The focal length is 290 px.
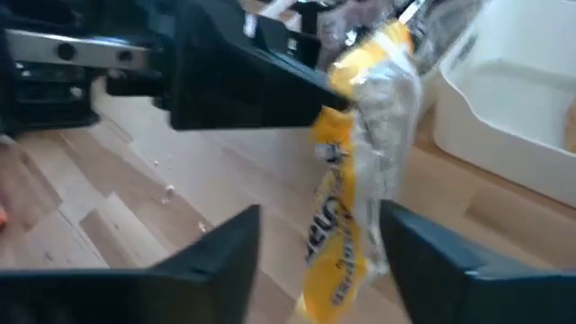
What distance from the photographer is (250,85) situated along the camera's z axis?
0.407ft

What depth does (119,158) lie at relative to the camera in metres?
0.34

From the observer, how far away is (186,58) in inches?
4.68

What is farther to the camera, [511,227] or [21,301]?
[511,227]

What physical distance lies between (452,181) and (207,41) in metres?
0.23

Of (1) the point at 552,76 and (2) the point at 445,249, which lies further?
(1) the point at 552,76

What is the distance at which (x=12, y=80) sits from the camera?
9.9 centimetres

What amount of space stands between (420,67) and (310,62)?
0.10 meters

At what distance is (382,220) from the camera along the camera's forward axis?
96mm

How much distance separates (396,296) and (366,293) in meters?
0.02

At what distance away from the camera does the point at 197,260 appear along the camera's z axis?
6.3cm

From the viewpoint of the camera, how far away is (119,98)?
0.41 metres

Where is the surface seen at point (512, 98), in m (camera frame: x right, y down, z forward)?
(0.221, -0.064, 0.290)

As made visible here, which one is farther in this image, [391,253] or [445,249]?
[391,253]

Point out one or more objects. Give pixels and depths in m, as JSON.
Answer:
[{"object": "packet", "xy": [360, 180], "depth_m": 0.115}]

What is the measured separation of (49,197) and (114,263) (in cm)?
13.7

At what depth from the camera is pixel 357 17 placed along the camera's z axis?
0.26 m

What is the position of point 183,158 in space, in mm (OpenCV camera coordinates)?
(-123, -3, 325)
